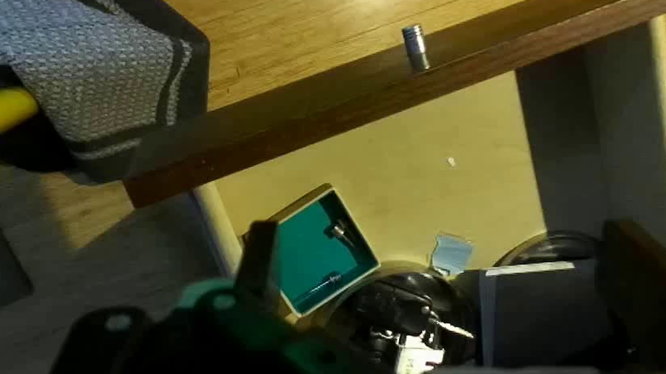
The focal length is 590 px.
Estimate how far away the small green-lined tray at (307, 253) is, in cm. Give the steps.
True span: about 7.5 cm
Edges: (284, 207), (339, 295)
Span in the image = sqrt((339 - 284)^2 + (295 - 207)^2) = 104 px
Distance from the camera = focal length * true span / span in the image = 590 * 7.5 / 104 = 42.5 cm
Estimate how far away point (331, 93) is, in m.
0.339
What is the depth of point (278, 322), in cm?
10.8
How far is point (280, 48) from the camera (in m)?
1.422
